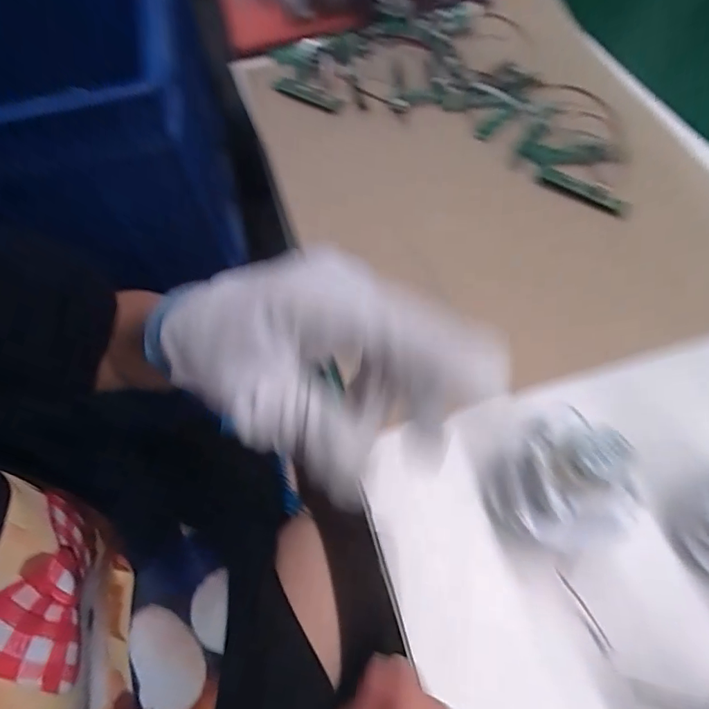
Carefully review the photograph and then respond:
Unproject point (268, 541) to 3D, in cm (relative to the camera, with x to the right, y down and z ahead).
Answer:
(-8.1, 17.6, 41.3)

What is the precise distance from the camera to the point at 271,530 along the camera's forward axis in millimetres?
417

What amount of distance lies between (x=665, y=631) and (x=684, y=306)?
306 millimetres

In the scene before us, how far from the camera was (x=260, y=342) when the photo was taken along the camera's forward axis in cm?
15.2

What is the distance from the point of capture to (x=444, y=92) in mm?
447

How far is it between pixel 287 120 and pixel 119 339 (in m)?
0.316

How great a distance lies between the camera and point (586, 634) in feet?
0.787

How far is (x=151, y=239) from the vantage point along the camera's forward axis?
1.223 ft

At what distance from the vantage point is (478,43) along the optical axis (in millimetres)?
471

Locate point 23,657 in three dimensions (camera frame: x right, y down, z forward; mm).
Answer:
(-143, 130, 189)

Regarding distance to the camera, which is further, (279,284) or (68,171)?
(68,171)

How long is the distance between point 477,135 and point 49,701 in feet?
1.613

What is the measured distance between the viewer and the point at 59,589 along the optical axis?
0.214 meters

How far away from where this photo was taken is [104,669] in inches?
10.55

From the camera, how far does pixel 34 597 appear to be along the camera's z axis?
0.204 metres

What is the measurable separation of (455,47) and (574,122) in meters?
0.167

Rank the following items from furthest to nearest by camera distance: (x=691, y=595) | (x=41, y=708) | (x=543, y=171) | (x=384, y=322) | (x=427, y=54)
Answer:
(x=427, y=54) → (x=543, y=171) → (x=691, y=595) → (x=41, y=708) → (x=384, y=322)

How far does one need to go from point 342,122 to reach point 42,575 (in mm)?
434

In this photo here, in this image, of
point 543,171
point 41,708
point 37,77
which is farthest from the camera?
point 543,171

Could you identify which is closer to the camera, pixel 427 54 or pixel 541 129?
pixel 541 129

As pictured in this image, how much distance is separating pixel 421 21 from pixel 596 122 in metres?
0.214

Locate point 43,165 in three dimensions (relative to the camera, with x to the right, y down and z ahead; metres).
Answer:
(-0.230, -0.140, 0.324)

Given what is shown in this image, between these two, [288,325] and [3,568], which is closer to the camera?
[288,325]
